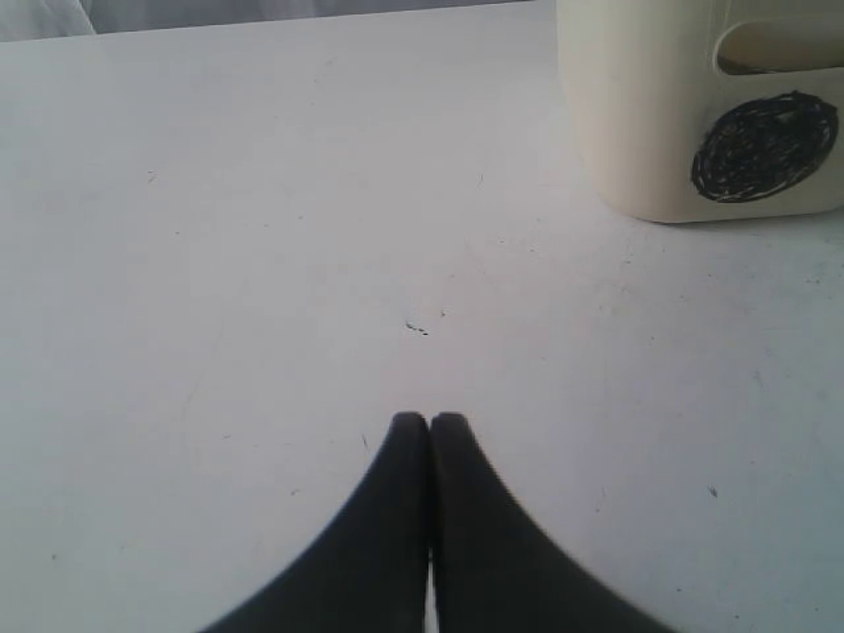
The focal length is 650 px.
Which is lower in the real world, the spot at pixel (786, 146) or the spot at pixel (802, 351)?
The spot at pixel (802, 351).

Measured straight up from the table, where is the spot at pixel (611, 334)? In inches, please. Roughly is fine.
Roughly 0 in.

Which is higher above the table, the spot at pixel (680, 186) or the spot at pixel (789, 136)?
The spot at pixel (789, 136).

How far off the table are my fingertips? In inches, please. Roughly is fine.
Roughly 5 in.

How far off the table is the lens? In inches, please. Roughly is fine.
Roughly 9 in.

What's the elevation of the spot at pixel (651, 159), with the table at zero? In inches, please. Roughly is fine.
Roughly 2 in.

